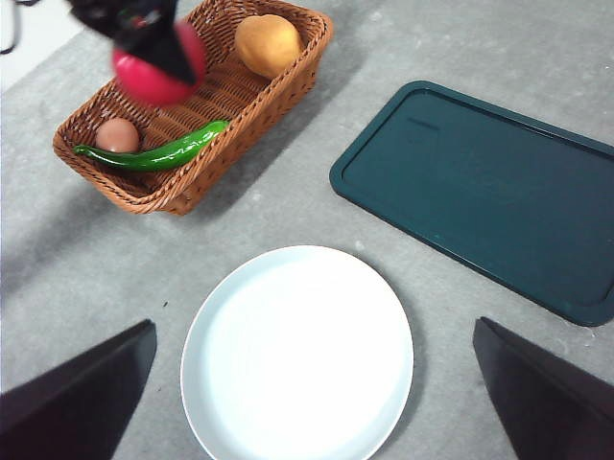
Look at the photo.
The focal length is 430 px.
Within 2 inches, is the end effector aimed at the basket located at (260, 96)? Answer: No.
How should the jaws travel relative to themselves to get to the orange rounded fruit? [inches] Count left and up and forward as positive. Answer: 2.0, 3.5, 15.6
How far is the brown egg beyond where the jaws currently end, along the gripper axis? [inches] Answer: 14.6
how far ahead along the gripper direction is the white plate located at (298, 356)
[inches] Answer: 7.2
Relative to the claw's center line in the wrist camera, how far up or down is the white plate? [inches] Positive means up. Answer: -5.9
What left/right and up/down correction puts the tomato dead ahead of the jaws? [inches] Positive means left and up. Answer: 5.5, 2.5
Are the jaws nearer the green chili pepper or the dark green tray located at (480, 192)? Answer: dark green tray
